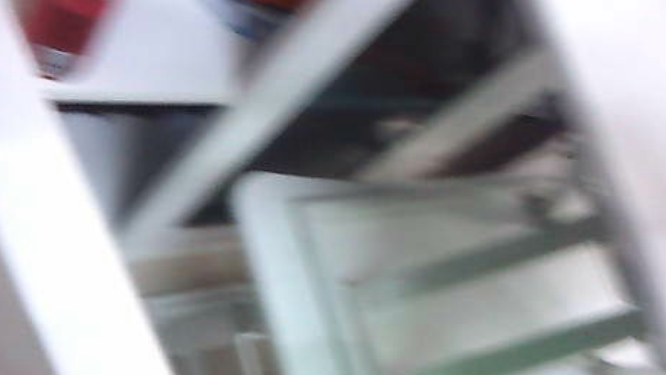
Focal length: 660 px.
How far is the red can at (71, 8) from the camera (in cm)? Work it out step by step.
Actual size ≈ 5.3 cm
Opposite edges: (29, 0), (101, 14)
Apparent size = √((101 − 29)² + (14 − 0)²) = 73 px
Depth = focal length × actual size ÷ apparent size = 660 × 5.3 ÷ 73 = 47.9 cm
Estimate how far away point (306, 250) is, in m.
0.795
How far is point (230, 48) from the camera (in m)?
0.689
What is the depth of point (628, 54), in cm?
50.3
